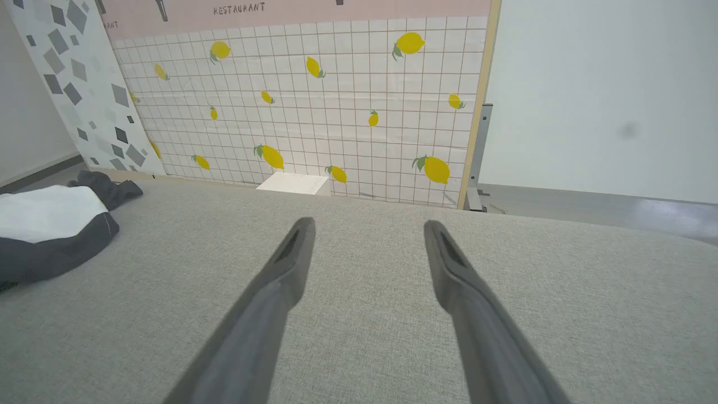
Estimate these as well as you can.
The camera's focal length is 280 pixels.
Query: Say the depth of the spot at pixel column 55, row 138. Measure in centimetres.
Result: It's about 152.0 cm away.
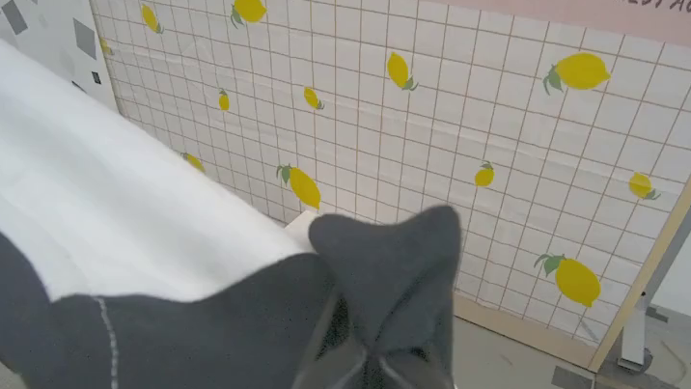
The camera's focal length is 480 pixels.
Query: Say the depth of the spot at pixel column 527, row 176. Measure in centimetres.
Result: It's about 79.2 cm away.
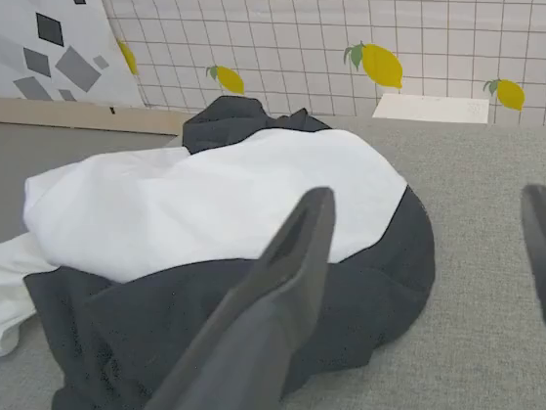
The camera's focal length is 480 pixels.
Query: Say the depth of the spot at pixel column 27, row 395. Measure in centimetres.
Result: It's about 29.8 cm away.
